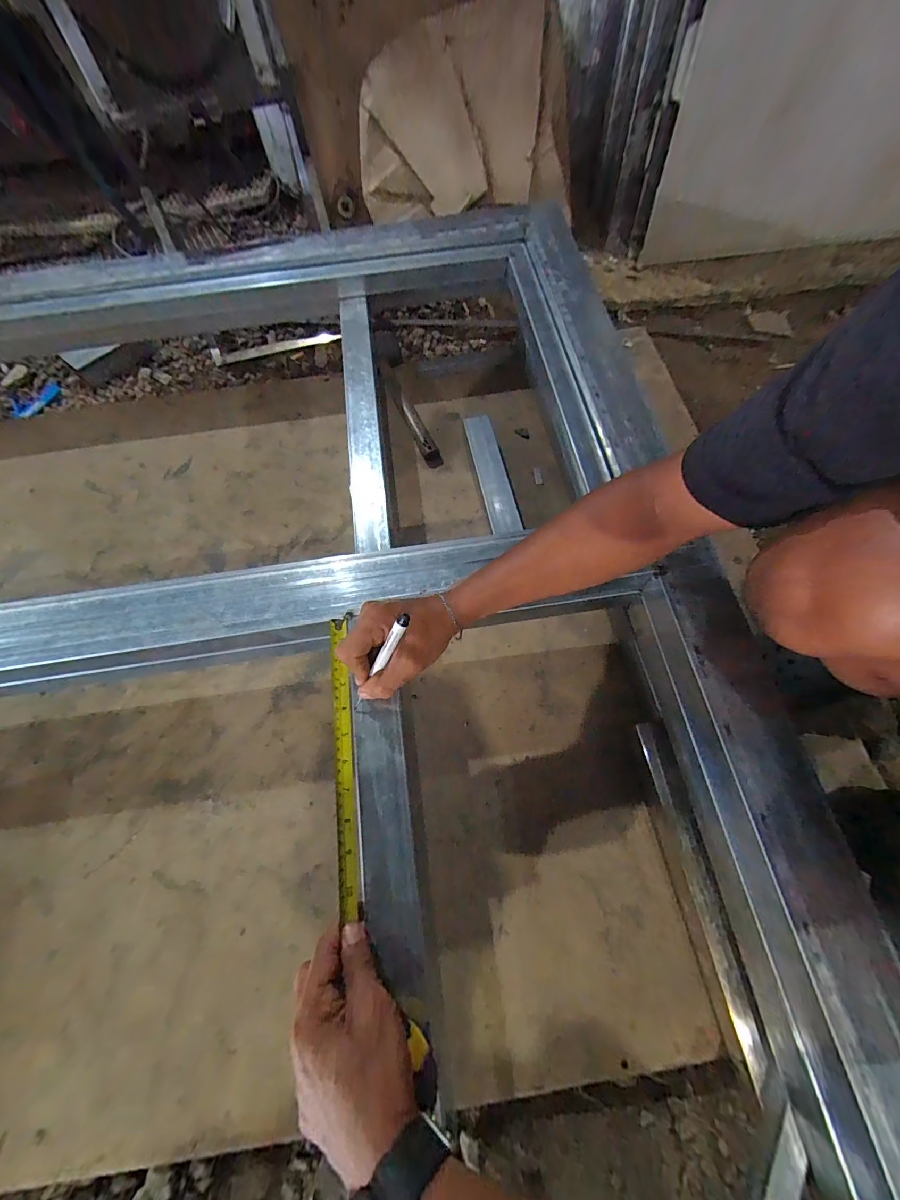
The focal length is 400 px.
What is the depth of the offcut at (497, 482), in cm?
70.9
